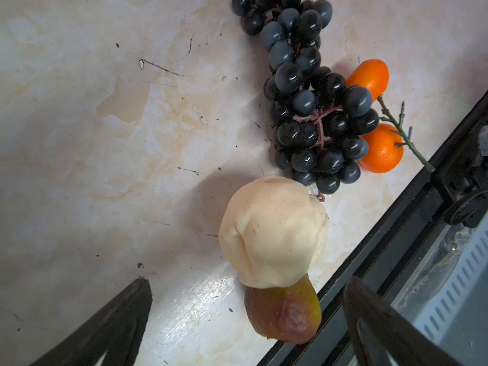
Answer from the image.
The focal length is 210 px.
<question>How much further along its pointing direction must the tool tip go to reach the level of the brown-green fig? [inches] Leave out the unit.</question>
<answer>0.6</answer>
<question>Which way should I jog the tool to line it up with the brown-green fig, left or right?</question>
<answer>right</answer>
